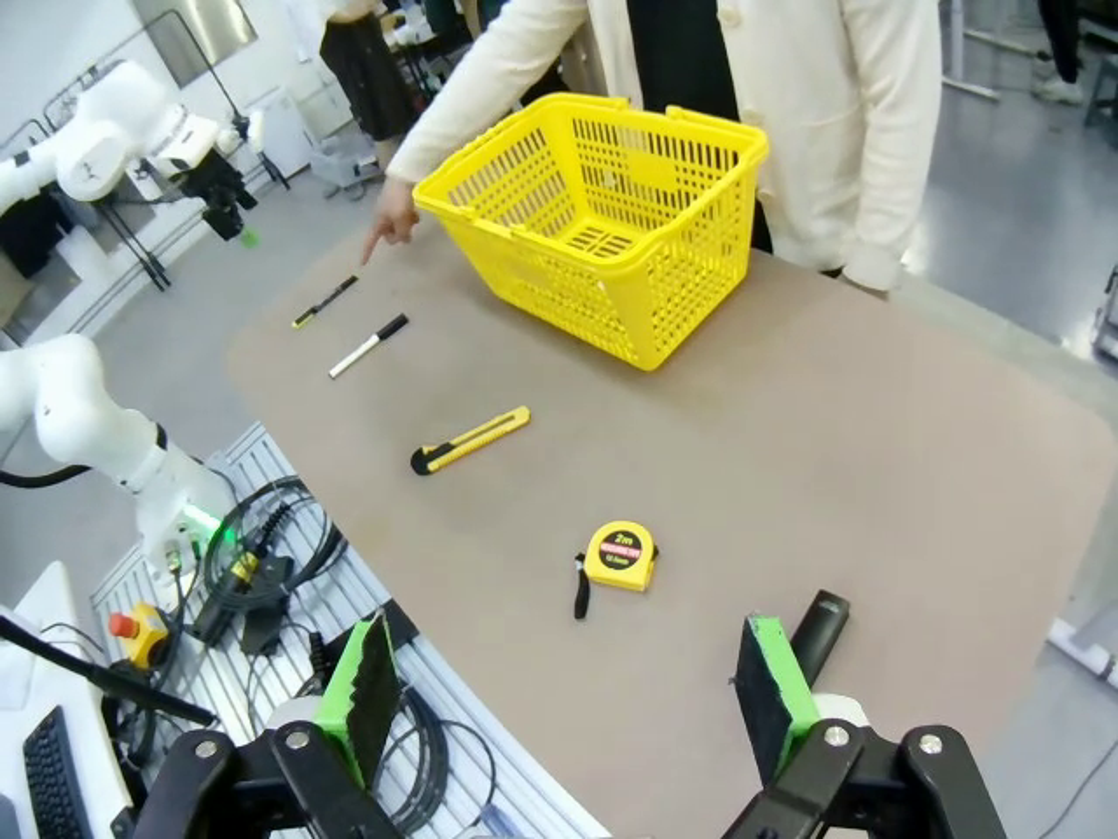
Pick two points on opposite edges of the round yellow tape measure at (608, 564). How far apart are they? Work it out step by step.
Actual size ≈ 7.6 cm
Edges: (578, 579), (654, 543)
Apparent size = √((654 − 578)² + (579 − 543)²) = 84 px
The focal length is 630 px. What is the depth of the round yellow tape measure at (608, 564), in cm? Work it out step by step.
Distance from the camera = focal length × actual size ÷ apparent size = 630 × 7.6 ÷ 84 = 57.0 cm
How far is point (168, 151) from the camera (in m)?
0.62
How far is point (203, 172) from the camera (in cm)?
67.7
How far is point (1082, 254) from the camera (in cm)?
169.3
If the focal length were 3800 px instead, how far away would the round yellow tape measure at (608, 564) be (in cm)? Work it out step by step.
Distance from the camera = focal length × actual size ÷ apparent size = 3800 × 7.6 ÷ 84 = 343.8 cm
